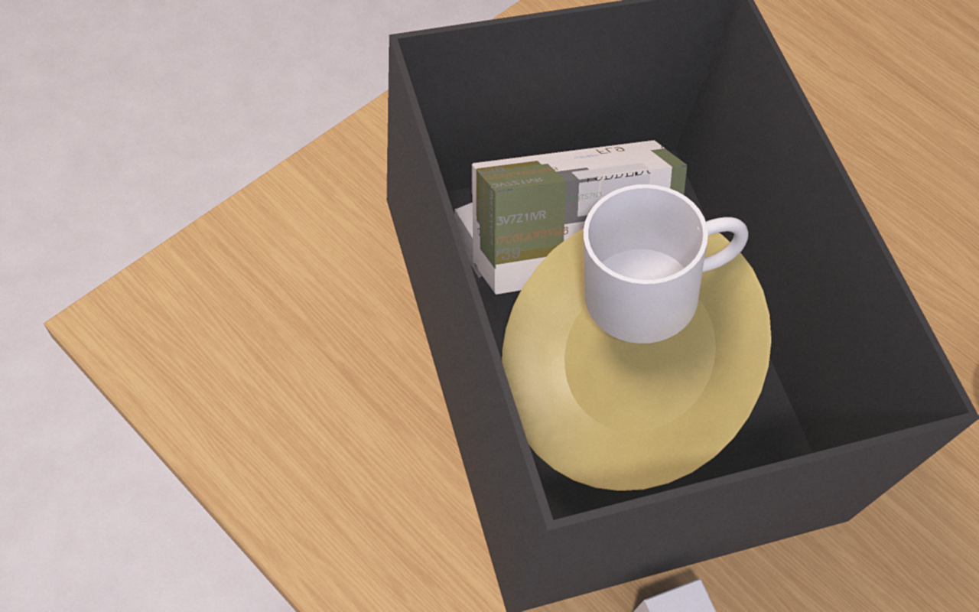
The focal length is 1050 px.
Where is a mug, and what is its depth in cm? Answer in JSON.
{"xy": [649, 250], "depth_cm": 82.1}
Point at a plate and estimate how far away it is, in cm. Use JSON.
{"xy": [630, 389], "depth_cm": 82.1}
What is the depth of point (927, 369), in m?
0.722
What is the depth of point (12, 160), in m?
1.977
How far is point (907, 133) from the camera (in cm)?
109.3
